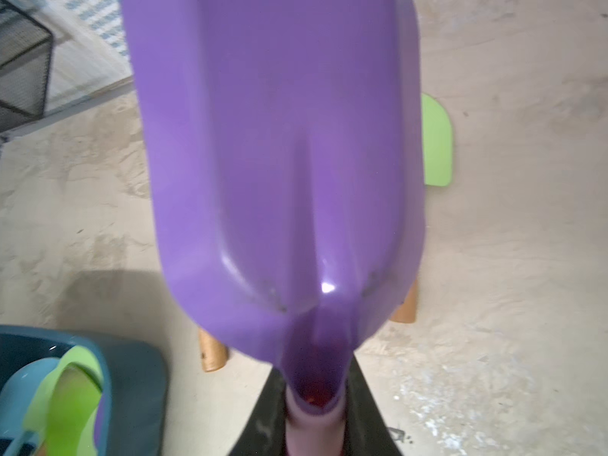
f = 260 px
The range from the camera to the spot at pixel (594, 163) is 0.174 m.
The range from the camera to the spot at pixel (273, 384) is 0.077 m.
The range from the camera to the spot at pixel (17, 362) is 0.328 m.
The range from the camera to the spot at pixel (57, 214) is 0.424 m.
